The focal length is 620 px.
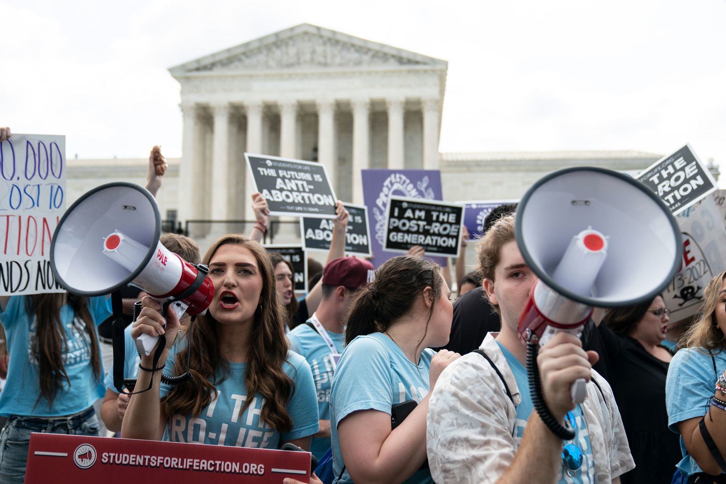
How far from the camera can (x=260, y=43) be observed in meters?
43.5

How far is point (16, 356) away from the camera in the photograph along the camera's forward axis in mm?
3793

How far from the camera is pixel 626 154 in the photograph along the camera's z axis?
50062 millimetres

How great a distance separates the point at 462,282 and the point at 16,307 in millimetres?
4377

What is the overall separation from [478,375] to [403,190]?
7.66 meters

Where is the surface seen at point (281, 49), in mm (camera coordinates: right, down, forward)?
(-5806, -13750, 43969)

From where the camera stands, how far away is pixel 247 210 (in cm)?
4416

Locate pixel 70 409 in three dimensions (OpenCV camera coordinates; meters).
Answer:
(-1.80, 1.03, 3.79)

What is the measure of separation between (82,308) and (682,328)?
4681 mm

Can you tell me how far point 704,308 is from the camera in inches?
131

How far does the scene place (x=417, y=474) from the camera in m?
2.49

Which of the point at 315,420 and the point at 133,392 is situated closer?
the point at 133,392

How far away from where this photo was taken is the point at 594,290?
4.88ft

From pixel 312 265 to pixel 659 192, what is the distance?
4.54m

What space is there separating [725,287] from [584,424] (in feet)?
5.59

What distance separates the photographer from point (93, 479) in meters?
2.26

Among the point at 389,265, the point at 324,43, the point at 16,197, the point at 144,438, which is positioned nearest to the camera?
the point at 144,438

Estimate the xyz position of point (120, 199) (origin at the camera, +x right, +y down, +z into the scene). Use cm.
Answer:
(-86, -15, 217)

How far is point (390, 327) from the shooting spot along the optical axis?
9.55ft

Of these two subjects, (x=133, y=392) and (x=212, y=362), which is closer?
(x=133, y=392)

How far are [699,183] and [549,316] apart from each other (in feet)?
17.9

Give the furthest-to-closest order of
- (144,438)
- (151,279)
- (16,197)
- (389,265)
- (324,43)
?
(324,43) > (16,197) > (389,265) > (144,438) > (151,279)

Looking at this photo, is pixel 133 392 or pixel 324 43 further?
pixel 324 43
